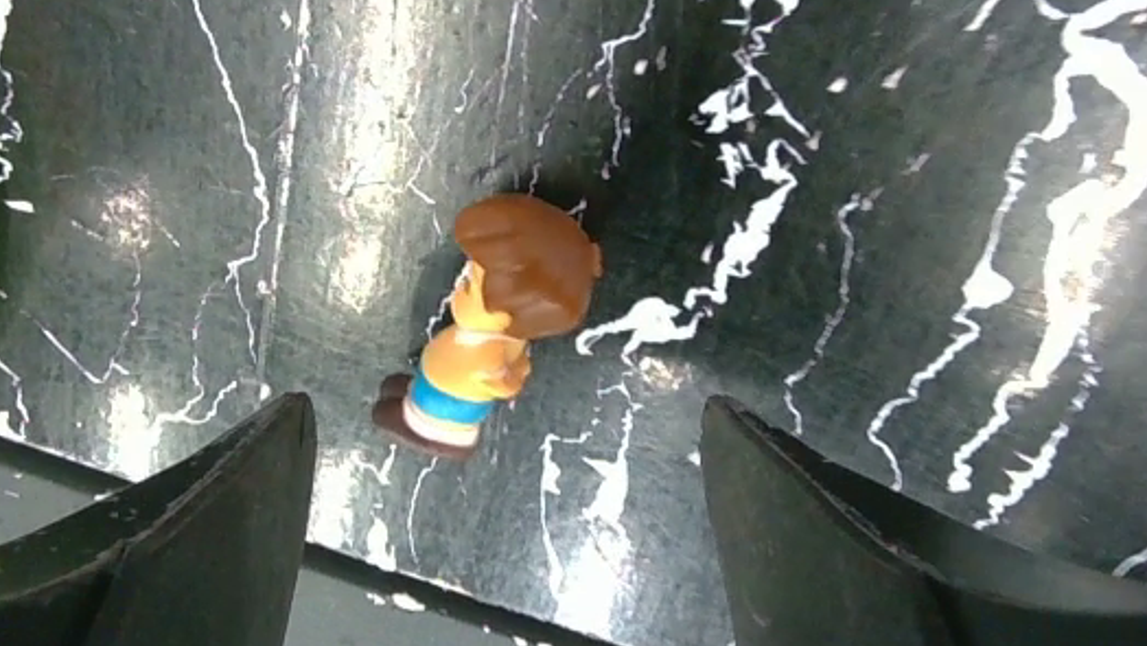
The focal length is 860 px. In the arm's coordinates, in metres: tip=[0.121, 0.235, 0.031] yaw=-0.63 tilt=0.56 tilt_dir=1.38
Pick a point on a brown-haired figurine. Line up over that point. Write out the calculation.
Brown-haired figurine: pixel (530, 274)
Where the gripper would land: (518, 394)
Offset right in the image ≈ 0.005 m
Offset up in the image ≈ 0.026 m
Image right, in the arm's axes = (cos(yaw), sin(yaw)) = (cos(-0.63), sin(-0.63)) = (0.808, -0.589)
Image up, in the arm's axes = (-sin(yaw), cos(yaw)) = (0.589, 0.808)
Move = offset right · image right + offset up · image up = 0.005 · (0.808, -0.589) + 0.026 · (0.589, 0.808) = (0.019, 0.018) m
Target = tip + move = (0.121, 0.235) + (0.019, 0.018) = (0.140, 0.253) m
Length of the move = √(0.019² + 0.018²) = 0.026 m
Lined up before the move (within 0.02 m)? 0.026 ≥ 0.02, so no
